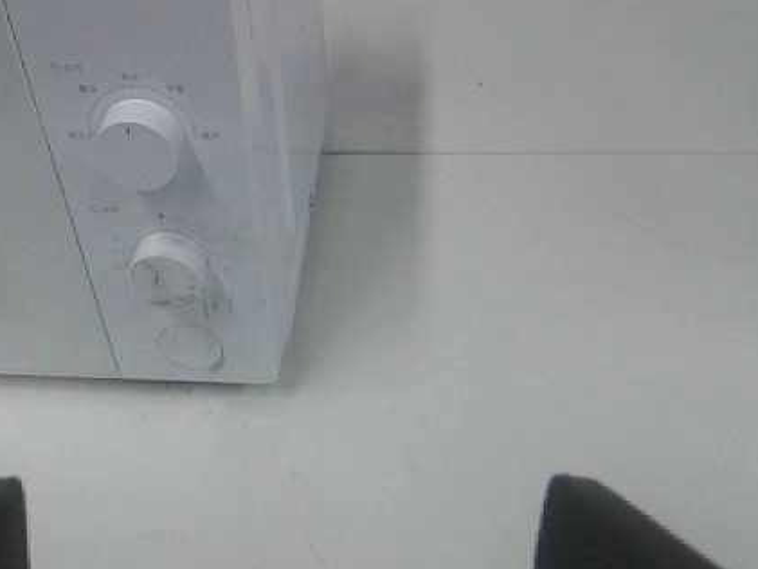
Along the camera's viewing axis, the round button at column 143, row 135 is 37.4 centimetres out.
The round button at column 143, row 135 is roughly 3.5 centimetres across.
